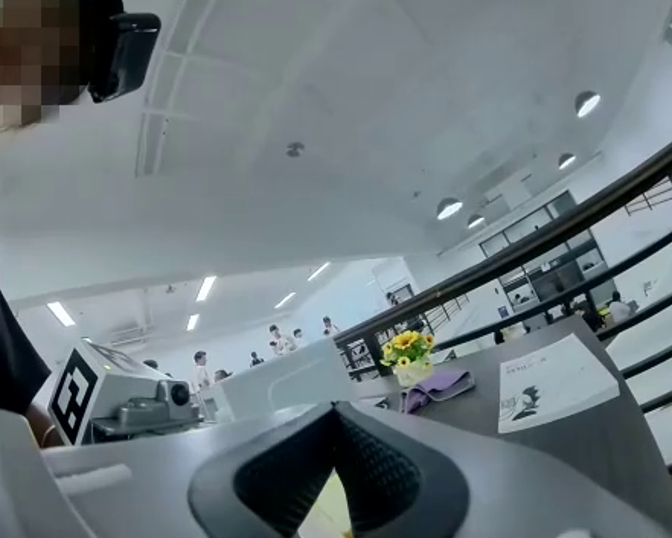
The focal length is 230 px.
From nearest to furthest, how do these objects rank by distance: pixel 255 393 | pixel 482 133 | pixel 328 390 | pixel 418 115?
pixel 255 393, pixel 328 390, pixel 418 115, pixel 482 133

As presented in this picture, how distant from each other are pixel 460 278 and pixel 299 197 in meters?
3.080

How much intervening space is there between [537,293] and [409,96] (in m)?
5.787

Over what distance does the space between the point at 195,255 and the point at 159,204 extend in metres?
0.709

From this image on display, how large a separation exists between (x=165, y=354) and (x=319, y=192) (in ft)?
18.421

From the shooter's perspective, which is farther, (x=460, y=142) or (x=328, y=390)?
(x=460, y=142)

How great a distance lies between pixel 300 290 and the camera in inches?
238.37

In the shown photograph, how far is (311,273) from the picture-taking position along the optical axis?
5983 mm

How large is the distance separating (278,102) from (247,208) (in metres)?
1.307

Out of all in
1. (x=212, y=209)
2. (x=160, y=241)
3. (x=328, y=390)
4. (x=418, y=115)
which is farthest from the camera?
(x=418, y=115)

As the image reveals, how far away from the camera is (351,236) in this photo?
3942 millimetres

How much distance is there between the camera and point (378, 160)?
3.704 m

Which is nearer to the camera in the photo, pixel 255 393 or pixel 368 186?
pixel 255 393

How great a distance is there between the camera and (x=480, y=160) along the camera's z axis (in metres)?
4.466

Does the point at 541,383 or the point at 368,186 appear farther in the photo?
the point at 368,186

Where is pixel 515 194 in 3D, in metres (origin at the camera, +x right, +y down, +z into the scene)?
(4.415, -1.942, 4.779)

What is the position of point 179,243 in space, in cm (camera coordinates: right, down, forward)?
(-160.7, -29.2, 212.4)

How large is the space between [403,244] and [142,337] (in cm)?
695.2

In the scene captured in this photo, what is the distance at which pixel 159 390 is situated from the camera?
5.53 inches

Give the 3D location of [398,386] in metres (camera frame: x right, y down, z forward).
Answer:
(0.217, 0.403, 0.719)

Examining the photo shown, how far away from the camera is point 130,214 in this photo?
1881mm

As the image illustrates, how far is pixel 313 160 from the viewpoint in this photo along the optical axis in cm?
327.4

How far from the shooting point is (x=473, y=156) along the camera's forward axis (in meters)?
4.291
